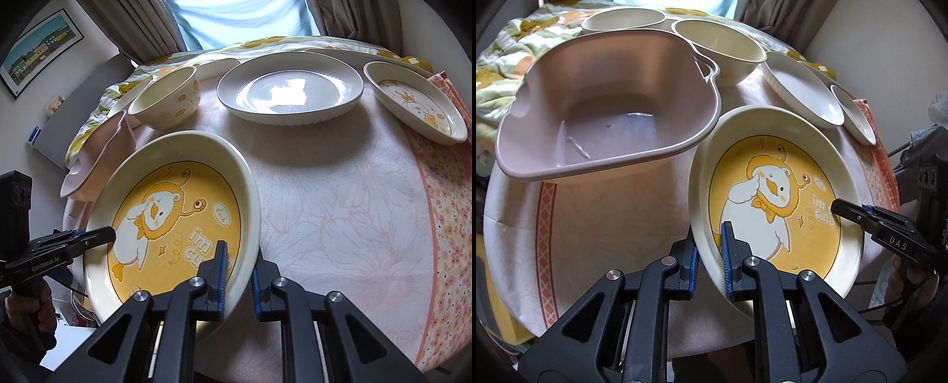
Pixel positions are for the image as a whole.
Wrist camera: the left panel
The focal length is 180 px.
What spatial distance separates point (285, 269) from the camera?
0.115 m

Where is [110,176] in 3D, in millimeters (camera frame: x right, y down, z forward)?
(-154, -30, 181)

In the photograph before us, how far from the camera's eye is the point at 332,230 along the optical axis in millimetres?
116

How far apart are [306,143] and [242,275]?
13.1cm

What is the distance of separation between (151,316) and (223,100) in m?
0.208

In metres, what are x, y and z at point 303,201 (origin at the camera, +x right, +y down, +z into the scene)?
(0.051, 0.000, 0.132)

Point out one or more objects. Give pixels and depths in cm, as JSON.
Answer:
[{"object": "pale floral cloth", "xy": [339, 212], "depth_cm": 11.9}]

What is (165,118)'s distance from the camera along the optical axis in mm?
202

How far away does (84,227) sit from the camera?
22.1 cm

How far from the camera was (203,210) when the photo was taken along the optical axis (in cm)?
14.9

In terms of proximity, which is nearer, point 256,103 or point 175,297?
point 175,297

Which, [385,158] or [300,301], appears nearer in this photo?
[300,301]

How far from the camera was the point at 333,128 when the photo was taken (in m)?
0.154

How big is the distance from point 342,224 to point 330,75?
0.714 feet

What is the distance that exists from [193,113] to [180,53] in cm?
137.4

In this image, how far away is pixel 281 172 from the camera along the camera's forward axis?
150 millimetres

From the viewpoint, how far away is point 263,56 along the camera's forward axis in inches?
8.25

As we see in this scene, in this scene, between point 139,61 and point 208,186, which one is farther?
point 139,61
